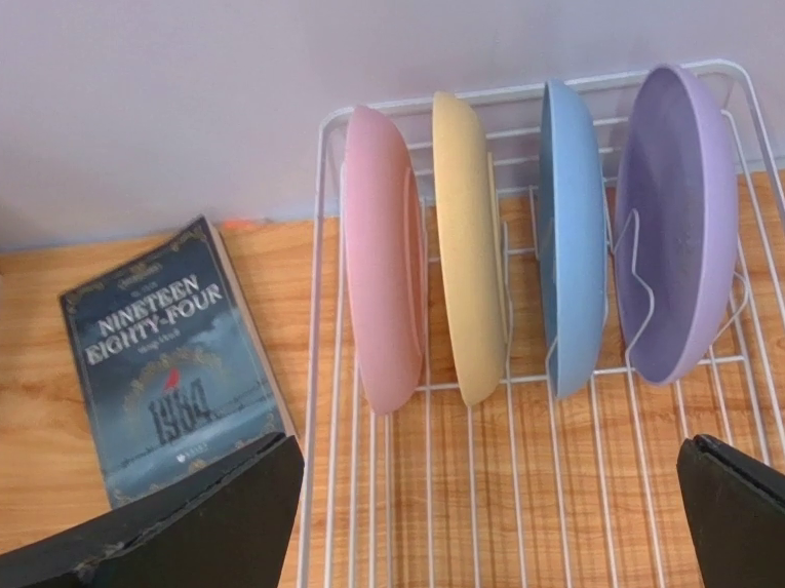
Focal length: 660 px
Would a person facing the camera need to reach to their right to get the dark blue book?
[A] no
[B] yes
[B]

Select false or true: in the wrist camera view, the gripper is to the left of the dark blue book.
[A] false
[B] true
[A]

